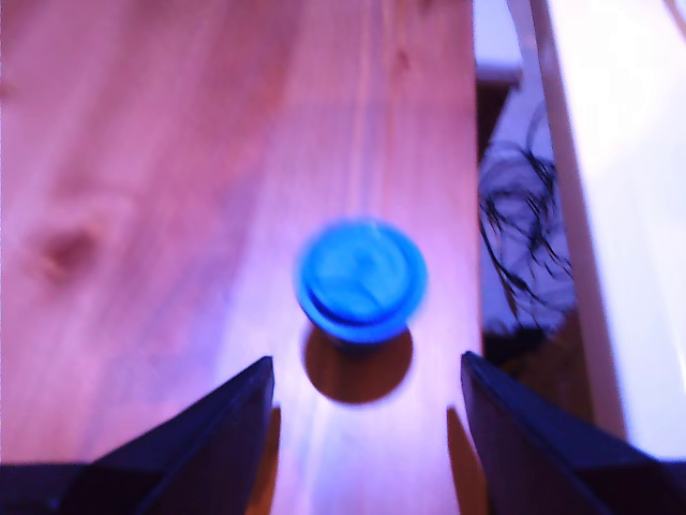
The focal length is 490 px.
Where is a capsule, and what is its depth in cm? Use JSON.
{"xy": [360, 282], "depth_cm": 12.7}
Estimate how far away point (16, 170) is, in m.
0.197
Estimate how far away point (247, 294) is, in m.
0.171
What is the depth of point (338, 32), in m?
0.241
